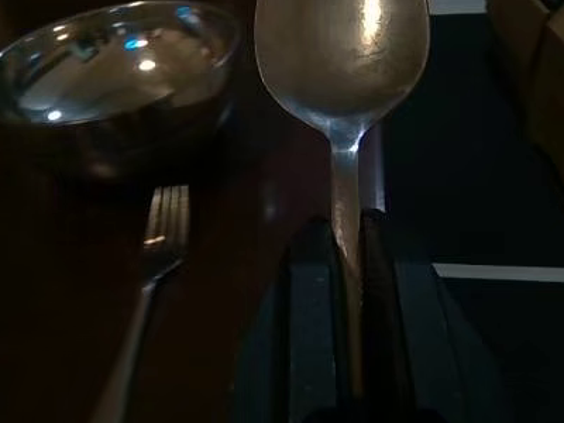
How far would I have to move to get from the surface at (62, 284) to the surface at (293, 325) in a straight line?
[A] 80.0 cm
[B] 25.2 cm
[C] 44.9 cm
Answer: B
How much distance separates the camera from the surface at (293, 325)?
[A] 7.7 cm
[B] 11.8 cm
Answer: A
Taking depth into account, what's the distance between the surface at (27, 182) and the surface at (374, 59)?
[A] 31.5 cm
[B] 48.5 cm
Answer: A
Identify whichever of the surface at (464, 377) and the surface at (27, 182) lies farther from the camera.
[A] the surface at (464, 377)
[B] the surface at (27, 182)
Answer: B
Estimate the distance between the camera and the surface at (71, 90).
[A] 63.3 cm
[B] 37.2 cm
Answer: B
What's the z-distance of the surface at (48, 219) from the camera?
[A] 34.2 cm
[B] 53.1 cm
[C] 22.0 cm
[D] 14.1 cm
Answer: A
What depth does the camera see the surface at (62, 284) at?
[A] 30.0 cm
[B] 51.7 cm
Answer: A
